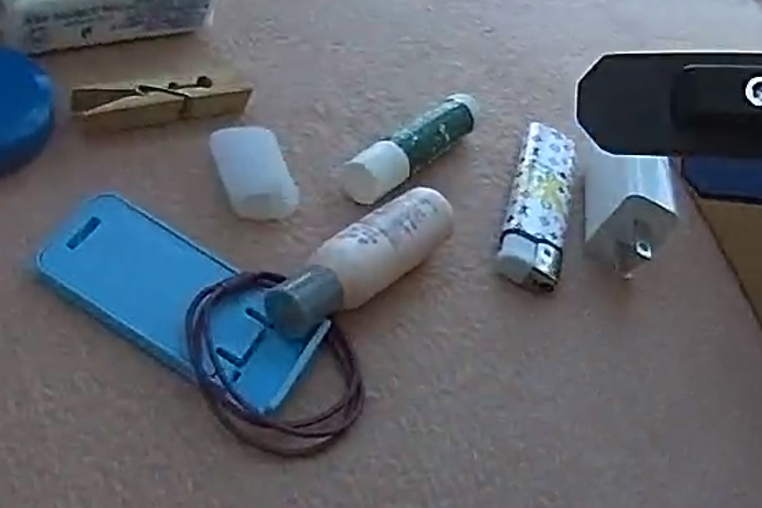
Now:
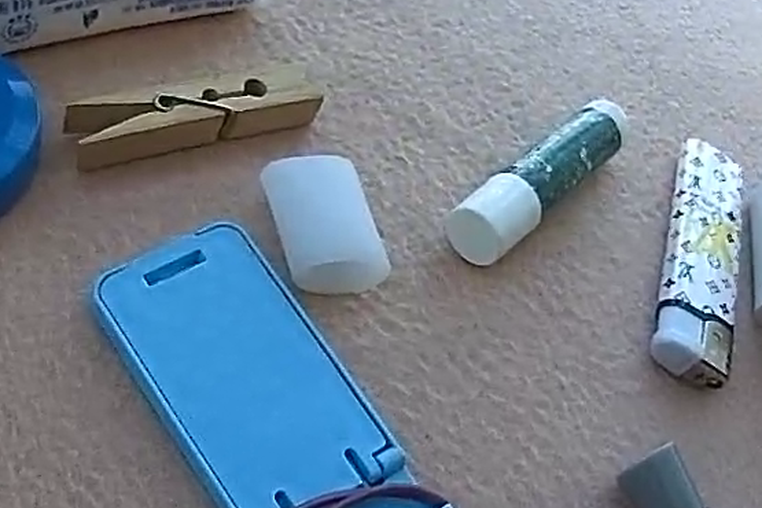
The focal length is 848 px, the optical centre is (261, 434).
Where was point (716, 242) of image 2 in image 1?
[548, 191]
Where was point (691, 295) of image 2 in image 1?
[526, 226]
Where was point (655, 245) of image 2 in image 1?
[501, 195]
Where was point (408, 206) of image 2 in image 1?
[313, 166]
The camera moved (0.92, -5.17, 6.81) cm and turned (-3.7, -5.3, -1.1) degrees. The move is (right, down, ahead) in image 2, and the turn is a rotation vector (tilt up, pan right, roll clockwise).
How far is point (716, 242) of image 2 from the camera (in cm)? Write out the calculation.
Same point in image 1: (548, 191)
Lens distortion: too large to triangulate
Depth by eye ≈ 20.1 cm
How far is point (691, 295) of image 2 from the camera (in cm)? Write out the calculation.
Same point in image 1: (526, 226)
Lens distortion: too large to triangulate
Depth by eye ≈ 19.1 cm
